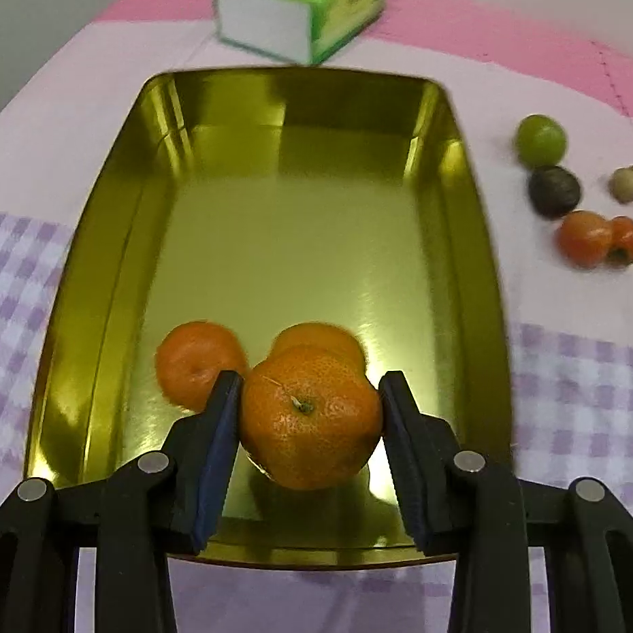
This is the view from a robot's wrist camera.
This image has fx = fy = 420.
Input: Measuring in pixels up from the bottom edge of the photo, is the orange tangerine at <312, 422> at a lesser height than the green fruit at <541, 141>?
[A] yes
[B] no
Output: [A]
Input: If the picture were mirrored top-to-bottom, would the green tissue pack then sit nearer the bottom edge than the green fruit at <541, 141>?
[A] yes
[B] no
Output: [A]
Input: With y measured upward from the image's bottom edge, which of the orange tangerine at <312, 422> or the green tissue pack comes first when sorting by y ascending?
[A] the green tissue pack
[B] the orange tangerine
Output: [B]
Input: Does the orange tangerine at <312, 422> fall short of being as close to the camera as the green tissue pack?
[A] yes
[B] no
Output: [B]
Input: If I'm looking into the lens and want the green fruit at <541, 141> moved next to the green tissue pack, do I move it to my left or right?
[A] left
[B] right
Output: [B]
